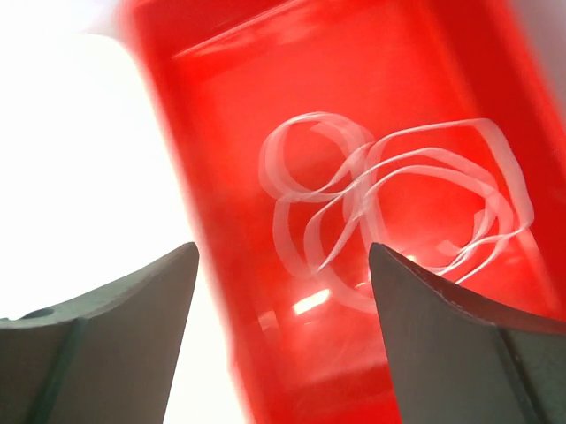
**Does the camera see the spot at pixel <144, 337> at a greater distance than the spot at pixel <85, 275>? (yes/no)**
No

**Does the camera see the spot at pixel <548, 267> at a greater distance than the spot at pixel <26, 89>? (yes/no)**
No

**Does the camera see the spot at pixel <228, 314> at a greater distance than the spot at pixel <99, 51>? (yes/no)**
No

**Estimate depth: the spot at pixel <275, 193>. Report lengths in mm. No need to be exact.**
350 millimeters

**I need the actual distance from the spot at pixel <26, 89> to the spot at pixel <548, 267>, not the on-screen one. Report lengths in mm. No need to be exact.**
519 millimeters

**In three-dimensional space, how far apart are the spot at pixel <99, 51> and the spot at pixel <275, 193>? Report lengths in mm. No need to be exact.**
214 millimeters

**How far apart, point to point, are the spot at pixel <85, 275> and the spot at pixel <228, 314>? Report lengths in mm. No need to be exact.**
209 millimeters

